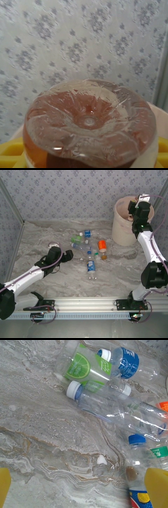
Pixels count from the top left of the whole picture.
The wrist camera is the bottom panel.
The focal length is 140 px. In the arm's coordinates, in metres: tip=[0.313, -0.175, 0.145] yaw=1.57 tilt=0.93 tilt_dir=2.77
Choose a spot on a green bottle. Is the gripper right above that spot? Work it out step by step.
Green bottle: pixel (82, 368)
Where the gripper would land: (39, 479)
Gap right in the image ≈ 0.044 m
Gap up in the image ≈ 0.177 m
Image right, in the arm's axes = (cos(yaw), sin(yaw)) = (cos(1.57), sin(1.57)) = (0.001, 1.000)
Image up, in the arm's axes = (-sin(yaw), cos(yaw)) = (-1.000, 0.001)
Move = gap right × image right + gap up × image up = 0.044 × (0.001, 1.000) + 0.177 × (-1.000, 0.001) = (-0.177, 0.044) m
Goal = tip + move = (0.313, -0.175) + (-0.177, 0.044) = (0.136, -0.131) m
Length of the move = √((-0.177)² + 0.044²) = 0.182 m
Lined up (within 0.02 m)? 0.182 ≥ 0.02, so no
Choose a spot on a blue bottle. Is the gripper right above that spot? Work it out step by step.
Blue bottle: pixel (129, 362)
Where the gripper would land: (39, 479)
Gap right in the image ≈ 0.158 m
Gap up in the image ≈ 0.234 m
Image right, in the arm's axes = (cos(yaw), sin(yaw)) = (cos(1.57), sin(1.57)) = (0.001, 1.000)
Image up, in the arm's axes = (-sin(yaw), cos(yaw)) = (-1.000, 0.001)
Move = gap right × image right + gap up × image up = 0.158 × (0.001, 1.000) + 0.234 × (-1.000, 0.001) = (-0.234, 0.158) m
Goal = tip + move = (0.313, -0.175) + (-0.234, 0.158) = (0.079, -0.017) m
Length of the move = √((-0.234)² + 0.158²) = 0.282 m
Lined up (within 0.02 m)? 0.282 ≥ 0.02, so no
